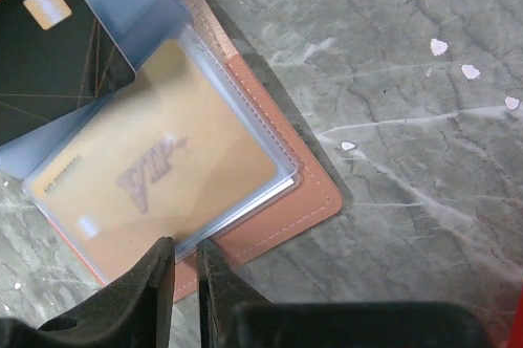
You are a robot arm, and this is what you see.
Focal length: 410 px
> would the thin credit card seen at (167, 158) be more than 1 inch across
yes
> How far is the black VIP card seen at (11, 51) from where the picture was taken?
5 inches
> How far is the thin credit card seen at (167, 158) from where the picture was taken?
6 inches
